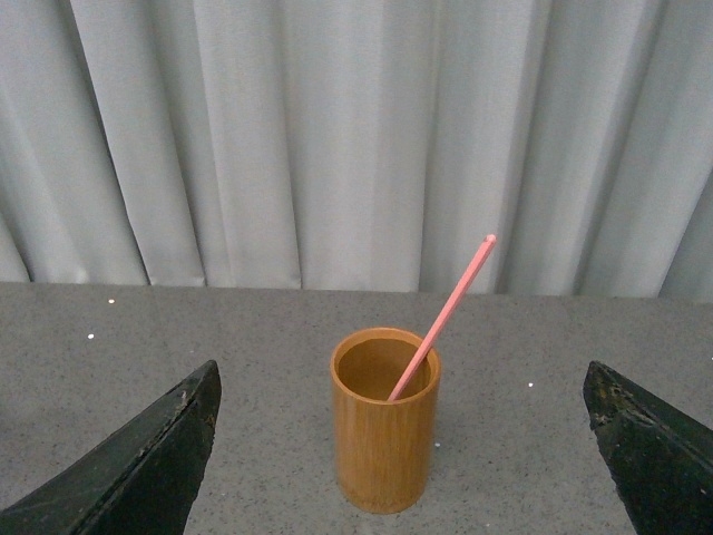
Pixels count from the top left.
(1) How far back from pixel (x=192, y=464) is pixel (x=448, y=197) along the optical axis? In cm, please. Digits only.
Solution: 51.3
(2) quick check: pixel (x=401, y=247) or pixel (x=154, y=383) closer to cam?
Solution: pixel (x=154, y=383)
(3) Pixel (x=526, y=192) is how far from the camera? In cm, please. Digits only.
Solution: 60.7
(4) How far from the camera would you say pixel (x=94, y=438) is? In cm, please. Digits only.
Solution: 42.0
(5) How far off is pixel (x=538, y=124) from whoever took this picture? In cm, please. Digits only.
Solution: 55.9
(6) Let me check the distance from pixel (x=192, y=464) to pixel (x=448, y=197). In cm, please. Digits only.
Solution: 55.3
